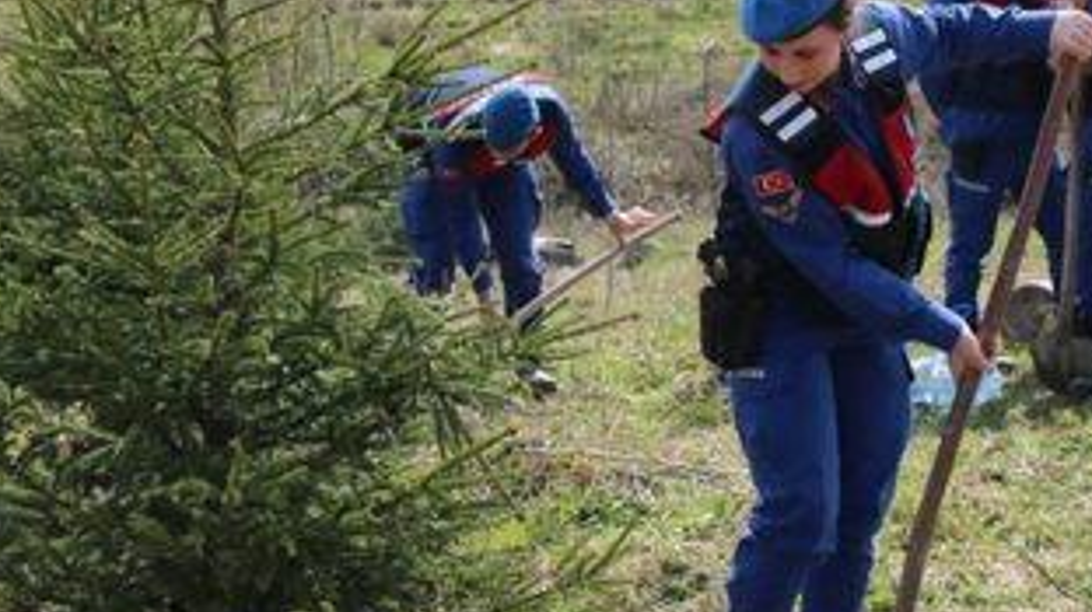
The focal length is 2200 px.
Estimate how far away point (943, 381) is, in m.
9.27
